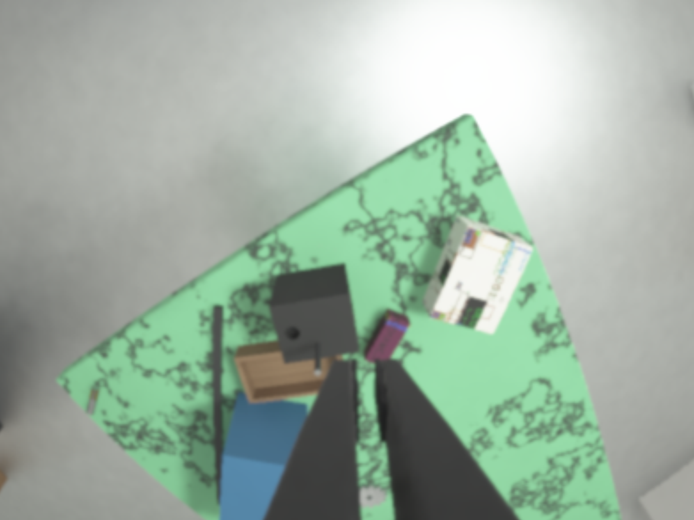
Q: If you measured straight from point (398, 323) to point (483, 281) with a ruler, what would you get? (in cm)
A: about 8.8 cm
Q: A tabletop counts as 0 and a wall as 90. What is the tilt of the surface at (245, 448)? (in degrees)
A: about 90°
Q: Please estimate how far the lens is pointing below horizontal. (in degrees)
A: about 69°
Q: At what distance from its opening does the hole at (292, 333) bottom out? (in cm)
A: about 0.9 cm
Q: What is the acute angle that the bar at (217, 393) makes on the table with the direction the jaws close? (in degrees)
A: about 82°
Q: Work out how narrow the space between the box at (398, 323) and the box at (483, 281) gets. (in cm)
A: about 1.9 cm
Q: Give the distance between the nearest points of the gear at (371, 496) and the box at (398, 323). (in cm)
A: about 19.0 cm
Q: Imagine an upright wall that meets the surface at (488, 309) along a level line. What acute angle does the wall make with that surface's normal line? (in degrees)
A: about 0°
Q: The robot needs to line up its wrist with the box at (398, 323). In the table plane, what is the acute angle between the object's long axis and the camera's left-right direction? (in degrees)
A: about 65°
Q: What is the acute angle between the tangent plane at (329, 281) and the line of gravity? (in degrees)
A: about 0°
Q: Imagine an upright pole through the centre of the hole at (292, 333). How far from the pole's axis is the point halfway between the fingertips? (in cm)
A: about 8.3 cm
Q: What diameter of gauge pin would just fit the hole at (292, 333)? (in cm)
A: about 1.2 cm
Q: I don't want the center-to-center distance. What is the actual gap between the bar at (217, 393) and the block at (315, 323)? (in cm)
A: about 5.8 cm
